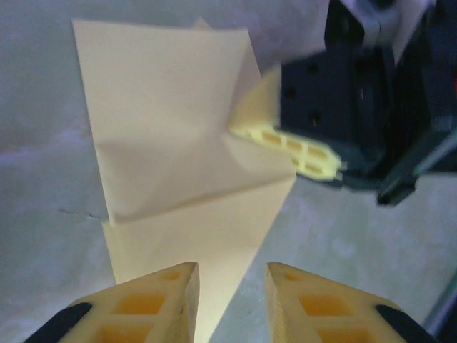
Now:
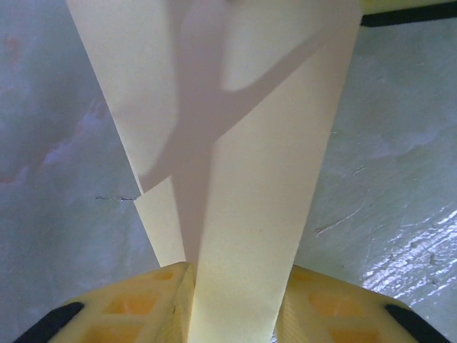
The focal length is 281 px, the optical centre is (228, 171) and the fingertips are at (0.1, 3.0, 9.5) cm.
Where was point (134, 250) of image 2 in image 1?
[91, 264]
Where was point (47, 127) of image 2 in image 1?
[11, 127]
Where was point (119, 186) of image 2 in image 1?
[89, 204]
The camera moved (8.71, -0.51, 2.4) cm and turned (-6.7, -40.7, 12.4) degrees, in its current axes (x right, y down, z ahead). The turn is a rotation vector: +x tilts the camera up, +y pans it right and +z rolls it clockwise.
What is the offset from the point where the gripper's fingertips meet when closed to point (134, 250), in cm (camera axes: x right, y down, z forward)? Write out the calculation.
Same point in image 1: (91, 264)
Lens distortion: small
With the camera's turn undone = (91, 264) rotated by (6.7, 40.7, -12.4) degrees = (319, 228)
Parallax in x = 319 - 134 = 185 px
Pixels from centre = 319 - 228 = 91 px
Depth = (focal length * move right - pixels from centre * move ahead) / parallax = (281 * 8.71 - 91 * 2.4) / 185 = (2447.51 - 218.4) / 185 = 2229.11 / 185 = 12.0 cm
Right of the camera = (x - centre x) * depth / focal length = (134 - 228) * 12.0 / 281 = -4.0 cm
Down from the camera = (y - centre y) * depth / focal length = (250 - 171) * 12.0 / 281 = 3.4 cm
From the fingertips = (right, down, depth) - fingertips = (-4.0, 3.4, 12.0) - (0.1, 3.0, 9.5) = (-4.1, 0.4, 2.5) cm
If I closed now, would that point be between the fingertips? no
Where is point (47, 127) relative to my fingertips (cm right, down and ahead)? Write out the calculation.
Same point in image 1: (11, 127)
Lens distortion: small
With the camera's turn undone = (11, 127) rotated by (6.7, 40.7, -12.4) degrees = (234, 124)
Parallax in x = 234 - 47 = 187 px
Pixels from centre = 234 - 228 = 6 px
Depth = (focal length * move right - pixels from centre * move ahead) / parallax = (281 * 8.71 - 6 * 2.4) / 187 = (2447.51 - 14.4) / 187 = 2433.11 / 187 = 13.0 cm
Right of the camera = (x - centre x) * depth / focal length = (47 - 228) * 13.0 / 281 = -8.4 cm
Down from the camera = (y - centre y) * depth / focal length = (127 - 171) * 13.0 / 281 = -2.0 cm
From the fingertips = (right, down, depth) - fingertips = (-8.4, -2.0, 13.0) - (0.1, 3.0, 9.5) = (-8.5, -5.0, 3.5) cm
If I closed now, would that point be between the fingertips? no
